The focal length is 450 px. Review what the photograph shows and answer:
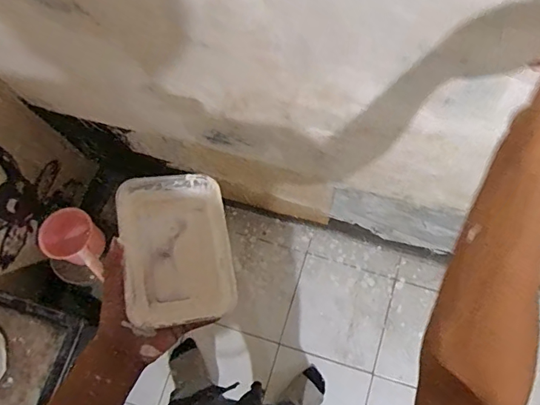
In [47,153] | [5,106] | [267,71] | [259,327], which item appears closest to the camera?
[267,71]

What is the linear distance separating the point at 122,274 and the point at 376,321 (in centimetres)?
103.5

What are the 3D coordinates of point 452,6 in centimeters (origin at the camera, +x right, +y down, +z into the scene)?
(18.7, -20.0, 45.8)

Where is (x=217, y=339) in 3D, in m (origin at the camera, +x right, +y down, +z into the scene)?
(-0.155, 0.411, 1.367)

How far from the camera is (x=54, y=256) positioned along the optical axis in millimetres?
1167

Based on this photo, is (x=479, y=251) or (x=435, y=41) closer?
(x=479, y=251)

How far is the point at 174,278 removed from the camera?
529mm

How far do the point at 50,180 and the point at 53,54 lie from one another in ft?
1.350

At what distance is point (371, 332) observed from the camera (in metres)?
1.353

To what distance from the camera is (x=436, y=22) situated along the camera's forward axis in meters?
0.484

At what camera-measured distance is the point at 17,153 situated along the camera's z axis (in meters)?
1.109

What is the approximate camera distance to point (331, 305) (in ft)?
4.540

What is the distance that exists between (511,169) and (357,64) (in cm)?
29.4

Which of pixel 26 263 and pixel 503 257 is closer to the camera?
pixel 503 257

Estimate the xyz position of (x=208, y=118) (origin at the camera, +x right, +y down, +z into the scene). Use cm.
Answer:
(-11.9, -16.3, 89.1)

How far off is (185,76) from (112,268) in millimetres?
405

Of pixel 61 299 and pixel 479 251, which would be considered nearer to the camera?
pixel 479 251

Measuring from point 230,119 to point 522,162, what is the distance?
60.1 centimetres

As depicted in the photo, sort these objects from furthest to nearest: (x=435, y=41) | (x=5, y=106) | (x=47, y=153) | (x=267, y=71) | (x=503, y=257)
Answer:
(x=47, y=153), (x=5, y=106), (x=267, y=71), (x=435, y=41), (x=503, y=257)

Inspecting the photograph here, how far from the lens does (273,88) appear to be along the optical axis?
2.341 feet

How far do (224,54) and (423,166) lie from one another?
1.318 feet

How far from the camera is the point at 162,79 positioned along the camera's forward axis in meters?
0.797

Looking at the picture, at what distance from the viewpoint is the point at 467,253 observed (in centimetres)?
37.6
